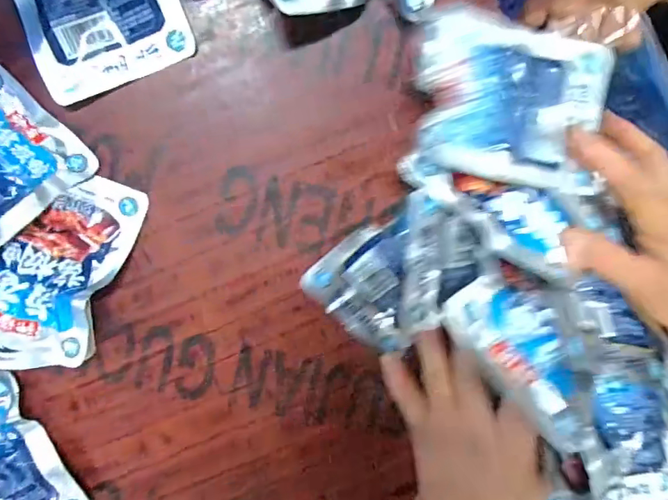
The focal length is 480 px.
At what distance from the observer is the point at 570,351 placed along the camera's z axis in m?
0.282

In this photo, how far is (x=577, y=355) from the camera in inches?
11.10

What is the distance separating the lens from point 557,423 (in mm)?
265

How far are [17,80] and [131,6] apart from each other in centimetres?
8.9

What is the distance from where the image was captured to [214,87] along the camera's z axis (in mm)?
314

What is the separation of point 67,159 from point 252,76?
134 millimetres

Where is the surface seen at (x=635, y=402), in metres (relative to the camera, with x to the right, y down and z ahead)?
(0.181, 0.091, 0.313)

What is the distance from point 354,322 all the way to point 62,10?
0.935ft

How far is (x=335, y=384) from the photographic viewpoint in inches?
14.63

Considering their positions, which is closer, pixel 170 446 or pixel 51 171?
pixel 51 171

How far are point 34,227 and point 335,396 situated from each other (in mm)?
243

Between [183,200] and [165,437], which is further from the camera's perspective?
[165,437]

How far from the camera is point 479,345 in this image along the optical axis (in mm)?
277

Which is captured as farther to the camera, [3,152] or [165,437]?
[165,437]

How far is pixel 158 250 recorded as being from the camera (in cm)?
33.5

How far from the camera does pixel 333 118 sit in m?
0.327

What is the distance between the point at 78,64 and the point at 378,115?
0.202m

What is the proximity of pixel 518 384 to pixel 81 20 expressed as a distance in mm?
341

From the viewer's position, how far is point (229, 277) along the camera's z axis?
0.346 metres

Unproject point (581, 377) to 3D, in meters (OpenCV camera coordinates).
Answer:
(0.137, 0.070, 0.285)

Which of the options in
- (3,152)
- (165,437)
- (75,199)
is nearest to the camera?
(3,152)

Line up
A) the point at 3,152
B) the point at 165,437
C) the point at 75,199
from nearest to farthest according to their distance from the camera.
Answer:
the point at 3,152
the point at 75,199
the point at 165,437

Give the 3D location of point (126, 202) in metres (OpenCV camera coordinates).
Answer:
(-0.143, -0.034, 0.324)
